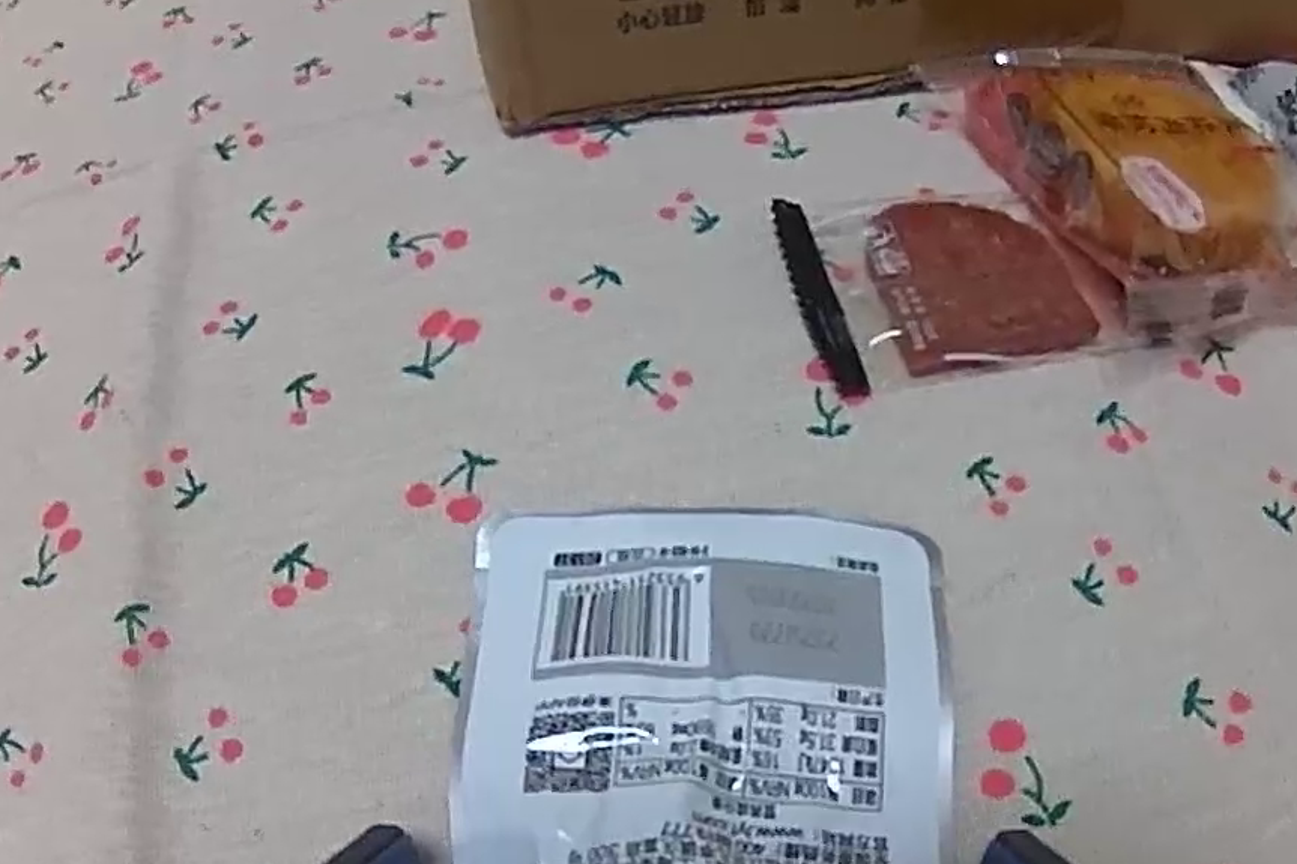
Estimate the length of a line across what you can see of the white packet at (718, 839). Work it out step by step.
Actual size ≈ 7.5 cm
Edge pixels: (448, 839), (953, 839)
Apparent size = 953 - 448 = 505 px
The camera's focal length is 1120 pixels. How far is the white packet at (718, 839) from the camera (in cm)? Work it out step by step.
Distance from the camera = focal length * actual size / apparent size = 1120 * 7.5 / 505 = 16.6 cm
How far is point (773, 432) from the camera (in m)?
0.201
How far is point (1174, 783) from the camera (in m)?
0.168
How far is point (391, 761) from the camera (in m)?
0.168
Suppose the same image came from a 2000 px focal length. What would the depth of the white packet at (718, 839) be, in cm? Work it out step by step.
Distance from the camera = focal length * actual size / apparent size = 2000 * 7.5 / 505 = 29.7 cm
